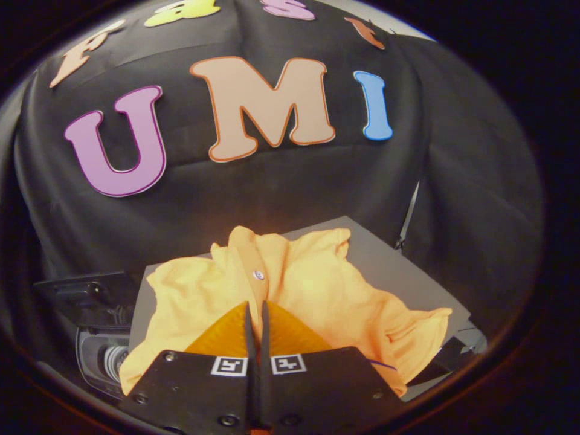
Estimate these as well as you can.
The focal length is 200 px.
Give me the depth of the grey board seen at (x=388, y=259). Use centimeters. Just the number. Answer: 24.6
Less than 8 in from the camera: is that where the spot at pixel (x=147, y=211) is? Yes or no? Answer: no
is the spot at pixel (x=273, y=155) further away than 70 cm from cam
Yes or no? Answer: no
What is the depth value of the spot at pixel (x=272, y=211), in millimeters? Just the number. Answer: 546
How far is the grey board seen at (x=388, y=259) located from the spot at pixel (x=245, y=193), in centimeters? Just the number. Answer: 37.4
